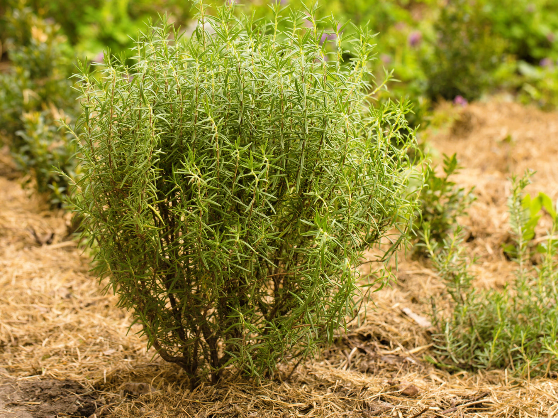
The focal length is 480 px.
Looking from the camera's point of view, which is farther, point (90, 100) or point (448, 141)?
point (448, 141)

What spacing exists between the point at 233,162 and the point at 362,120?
54cm

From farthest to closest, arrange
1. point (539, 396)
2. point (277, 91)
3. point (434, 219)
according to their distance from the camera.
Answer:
1. point (434, 219)
2. point (539, 396)
3. point (277, 91)

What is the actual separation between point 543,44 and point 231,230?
7397mm

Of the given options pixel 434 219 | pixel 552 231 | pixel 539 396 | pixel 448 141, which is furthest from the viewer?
pixel 448 141

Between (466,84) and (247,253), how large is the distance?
15.2ft

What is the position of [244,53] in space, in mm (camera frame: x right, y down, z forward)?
(-104, -472, 1444)

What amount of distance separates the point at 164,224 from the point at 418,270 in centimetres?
167

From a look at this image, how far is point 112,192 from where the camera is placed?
1.50 meters

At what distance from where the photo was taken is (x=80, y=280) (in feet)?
8.67

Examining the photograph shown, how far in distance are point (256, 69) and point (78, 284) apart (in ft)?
5.78

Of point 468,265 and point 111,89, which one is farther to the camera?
point 468,265

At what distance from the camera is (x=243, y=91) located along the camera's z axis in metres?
1.39

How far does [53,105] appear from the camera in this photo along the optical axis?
372 cm

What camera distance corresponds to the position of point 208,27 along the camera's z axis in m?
3.26

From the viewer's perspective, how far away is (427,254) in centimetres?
281

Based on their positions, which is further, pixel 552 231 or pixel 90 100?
pixel 552 231

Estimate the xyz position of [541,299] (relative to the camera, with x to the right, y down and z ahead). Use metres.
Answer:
(1.13, 0.39, 2.05)

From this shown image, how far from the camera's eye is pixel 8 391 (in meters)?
1.77

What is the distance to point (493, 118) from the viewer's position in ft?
15.7

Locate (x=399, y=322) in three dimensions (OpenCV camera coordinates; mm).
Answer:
(585, 554, 2314)

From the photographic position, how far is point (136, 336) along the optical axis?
2174 millimetres

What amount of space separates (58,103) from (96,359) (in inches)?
106
